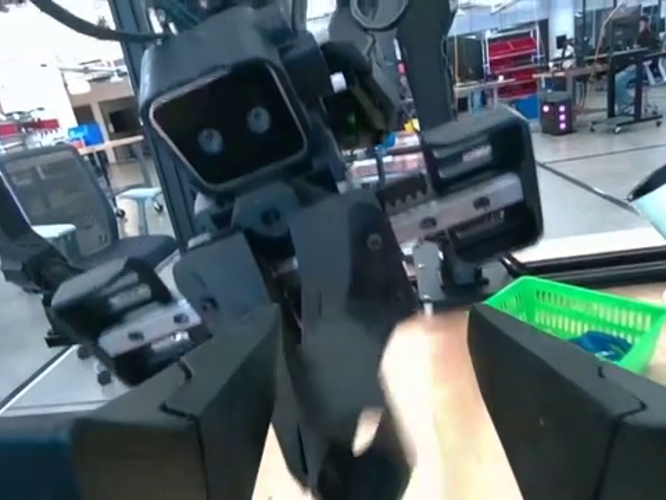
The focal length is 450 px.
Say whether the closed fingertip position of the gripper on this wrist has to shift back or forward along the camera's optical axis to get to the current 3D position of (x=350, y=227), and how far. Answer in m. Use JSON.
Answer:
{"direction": "forward", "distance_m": 0.033}

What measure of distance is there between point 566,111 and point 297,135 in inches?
224.10

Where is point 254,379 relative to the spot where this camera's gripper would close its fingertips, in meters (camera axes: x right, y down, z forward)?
(-0.026, 0.005, -0.027)

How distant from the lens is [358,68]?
9.55 inches

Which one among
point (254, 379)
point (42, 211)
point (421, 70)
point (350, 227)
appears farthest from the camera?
point (42, 211)

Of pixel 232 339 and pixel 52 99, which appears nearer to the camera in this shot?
pixel 232 339

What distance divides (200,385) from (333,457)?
5.9 cm

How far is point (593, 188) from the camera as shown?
328.8 cm

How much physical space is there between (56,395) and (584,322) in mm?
2434

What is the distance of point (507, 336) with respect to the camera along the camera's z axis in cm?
8.7

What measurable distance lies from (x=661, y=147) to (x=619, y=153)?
1.095 feet

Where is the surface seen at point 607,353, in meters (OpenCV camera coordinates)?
(0.261, 0.098, 0.424)

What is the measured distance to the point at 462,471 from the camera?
355mm

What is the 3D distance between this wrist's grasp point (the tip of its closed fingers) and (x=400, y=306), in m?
0.045

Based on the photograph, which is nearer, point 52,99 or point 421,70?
point 421,70

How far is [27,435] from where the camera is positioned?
0.113 ft

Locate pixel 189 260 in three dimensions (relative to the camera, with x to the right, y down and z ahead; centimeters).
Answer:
(-4.8, 0.3, 15.1)

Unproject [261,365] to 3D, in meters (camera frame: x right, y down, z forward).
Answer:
(-0.014, 0.022, 0.086)

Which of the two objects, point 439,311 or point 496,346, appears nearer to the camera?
point 496,346

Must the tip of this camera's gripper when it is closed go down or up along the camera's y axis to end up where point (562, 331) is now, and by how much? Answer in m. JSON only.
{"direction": "down", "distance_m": 0.072}

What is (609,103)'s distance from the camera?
502.0 cm

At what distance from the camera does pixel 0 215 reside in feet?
2.290

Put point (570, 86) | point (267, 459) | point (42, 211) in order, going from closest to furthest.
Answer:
1. point (267, 459)
2. point (42, 211)
3. point (570, 86)

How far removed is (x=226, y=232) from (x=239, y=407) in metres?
0.094

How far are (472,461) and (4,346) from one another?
3278 millimetres

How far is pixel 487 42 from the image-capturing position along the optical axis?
4.912 meters

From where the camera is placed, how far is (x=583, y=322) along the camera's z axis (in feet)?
1.570
